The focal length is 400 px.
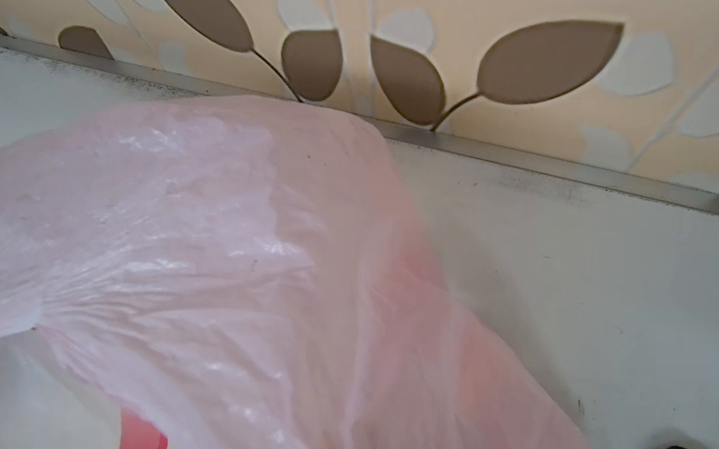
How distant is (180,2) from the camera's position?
0.43 metres

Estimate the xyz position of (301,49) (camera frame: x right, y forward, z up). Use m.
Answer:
(-0.057, 0.416, 0.165)

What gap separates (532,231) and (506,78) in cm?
12.9

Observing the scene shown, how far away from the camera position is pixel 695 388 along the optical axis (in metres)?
0.28

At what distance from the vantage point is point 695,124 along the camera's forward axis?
32.3cm

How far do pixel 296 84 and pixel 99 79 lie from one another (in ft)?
0.85

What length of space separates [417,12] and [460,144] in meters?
0.13

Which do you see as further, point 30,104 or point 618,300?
point 30,104

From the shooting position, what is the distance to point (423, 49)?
363 mm

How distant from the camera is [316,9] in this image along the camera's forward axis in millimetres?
373

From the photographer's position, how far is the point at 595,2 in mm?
283

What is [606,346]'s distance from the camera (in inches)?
11.83

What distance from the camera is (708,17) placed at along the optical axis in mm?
264

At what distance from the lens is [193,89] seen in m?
0.50

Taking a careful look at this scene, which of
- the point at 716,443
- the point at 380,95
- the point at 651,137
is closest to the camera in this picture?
the point at 716,443

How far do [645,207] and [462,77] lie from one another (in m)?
0.20

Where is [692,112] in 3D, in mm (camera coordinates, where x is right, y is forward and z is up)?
(266, 316, 83)

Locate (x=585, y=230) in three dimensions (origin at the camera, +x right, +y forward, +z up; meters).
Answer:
(0.202, 0.348, -0.006)

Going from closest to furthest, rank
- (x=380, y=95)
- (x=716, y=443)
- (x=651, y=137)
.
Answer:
(x=716, y=443) → (x=651, y=137) → (x=380, y=95)

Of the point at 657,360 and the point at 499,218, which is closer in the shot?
the point at 657,360

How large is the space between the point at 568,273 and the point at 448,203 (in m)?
0.12

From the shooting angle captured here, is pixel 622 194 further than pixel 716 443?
Yes

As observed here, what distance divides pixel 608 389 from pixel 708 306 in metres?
0.11
